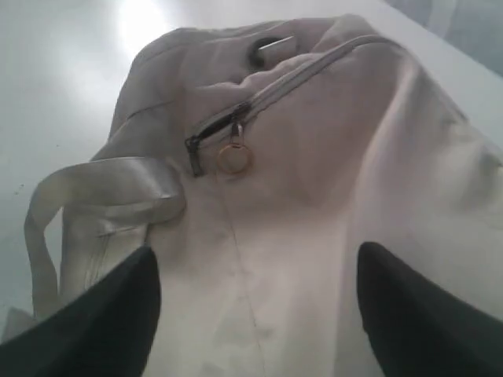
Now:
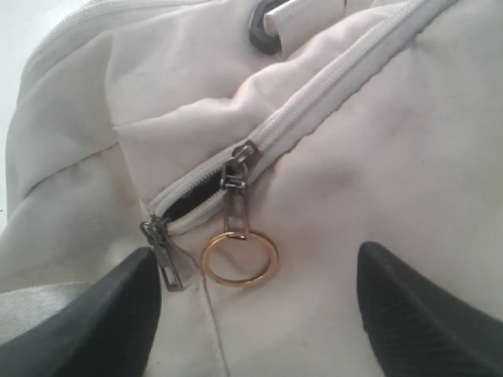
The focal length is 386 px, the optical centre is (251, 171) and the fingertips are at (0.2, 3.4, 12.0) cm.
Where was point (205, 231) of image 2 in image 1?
[219, 145]
